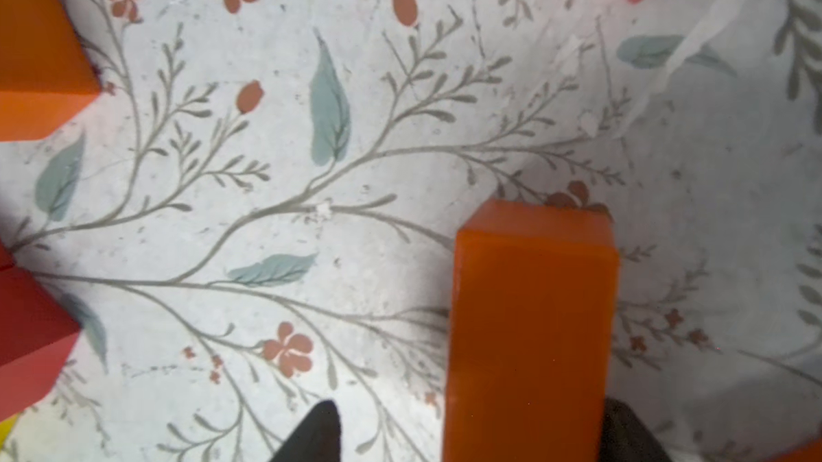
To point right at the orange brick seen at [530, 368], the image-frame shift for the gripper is up.
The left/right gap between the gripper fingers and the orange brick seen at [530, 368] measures 0.009 m right.
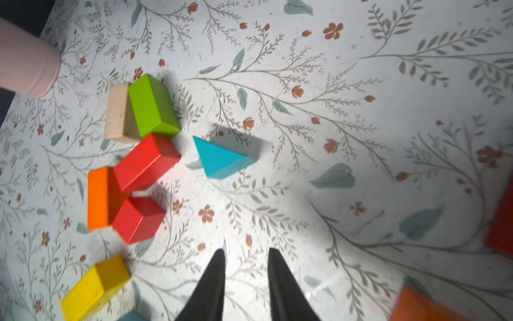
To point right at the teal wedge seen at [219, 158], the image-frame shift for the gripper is up.
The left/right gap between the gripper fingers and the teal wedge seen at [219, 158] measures 0.025 m left.
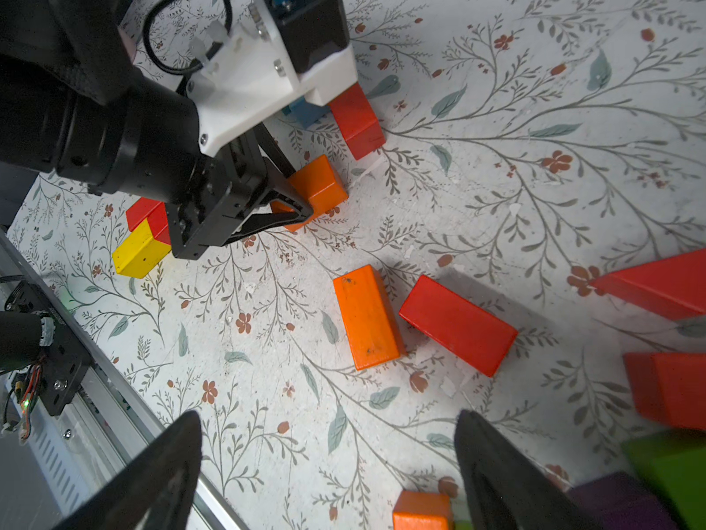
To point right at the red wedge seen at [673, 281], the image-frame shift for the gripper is up.
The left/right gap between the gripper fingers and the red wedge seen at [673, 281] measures 0.162 m right.
